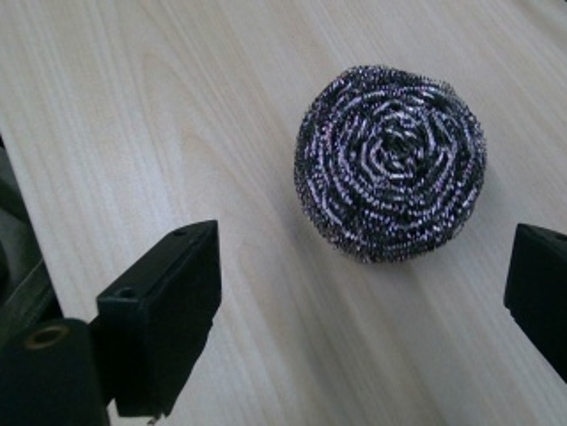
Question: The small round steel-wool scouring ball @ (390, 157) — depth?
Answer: Maybe 4.4 in.

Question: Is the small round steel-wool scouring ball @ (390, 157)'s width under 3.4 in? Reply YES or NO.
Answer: YES

